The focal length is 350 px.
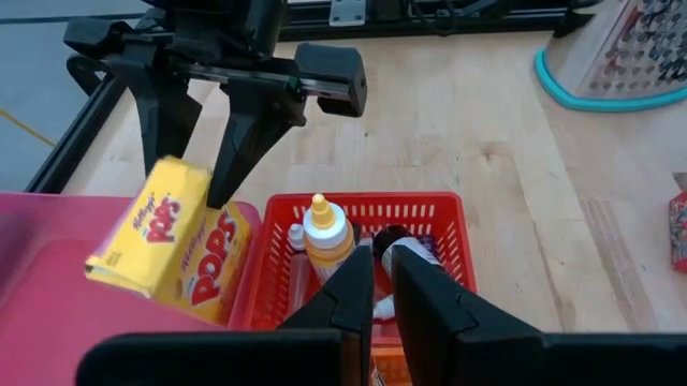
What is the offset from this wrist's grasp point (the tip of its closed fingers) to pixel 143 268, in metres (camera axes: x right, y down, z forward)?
(-0.115, 0.018, 0.069)

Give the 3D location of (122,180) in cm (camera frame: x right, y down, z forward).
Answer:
(-24.5, -1.7, 37.9)

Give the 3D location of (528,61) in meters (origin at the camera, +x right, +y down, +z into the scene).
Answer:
(0.231, -0.171, 0.437)

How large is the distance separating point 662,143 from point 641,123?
3.0cm

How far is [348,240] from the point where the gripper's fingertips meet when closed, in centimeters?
11.8

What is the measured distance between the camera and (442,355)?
0.064 m

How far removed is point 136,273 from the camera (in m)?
0.177

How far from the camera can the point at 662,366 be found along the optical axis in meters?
0.036

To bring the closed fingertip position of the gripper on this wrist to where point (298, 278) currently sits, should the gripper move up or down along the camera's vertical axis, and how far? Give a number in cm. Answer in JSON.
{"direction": "down", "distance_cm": 4.7}

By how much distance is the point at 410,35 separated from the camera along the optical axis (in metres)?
0.486

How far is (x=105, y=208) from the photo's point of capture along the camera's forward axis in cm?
28.6

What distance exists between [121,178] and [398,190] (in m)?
0.302

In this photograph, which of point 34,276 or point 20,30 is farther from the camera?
point 20,30

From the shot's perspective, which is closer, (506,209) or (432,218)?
(432,218)

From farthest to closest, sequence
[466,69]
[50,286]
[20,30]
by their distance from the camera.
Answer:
[20,30]
[466,69]
[50,286]

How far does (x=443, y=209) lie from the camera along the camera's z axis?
276 mm

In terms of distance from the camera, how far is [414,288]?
0.260 ft

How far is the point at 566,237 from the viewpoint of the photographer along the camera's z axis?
11.84 inches

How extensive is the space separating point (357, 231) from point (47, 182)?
335mm

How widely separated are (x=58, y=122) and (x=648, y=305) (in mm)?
2271

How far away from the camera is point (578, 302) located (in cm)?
26.9

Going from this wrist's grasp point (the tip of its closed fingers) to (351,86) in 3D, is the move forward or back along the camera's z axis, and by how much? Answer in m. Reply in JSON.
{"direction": "forward", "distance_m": 0.065}

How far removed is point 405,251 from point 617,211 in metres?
0.310

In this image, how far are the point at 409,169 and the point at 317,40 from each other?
26.6 centimetres

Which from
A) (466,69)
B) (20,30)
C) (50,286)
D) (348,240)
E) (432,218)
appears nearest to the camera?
(348,240)

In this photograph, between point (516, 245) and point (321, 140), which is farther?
point (321, 140)

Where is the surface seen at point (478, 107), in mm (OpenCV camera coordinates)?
(151, -102, 398)
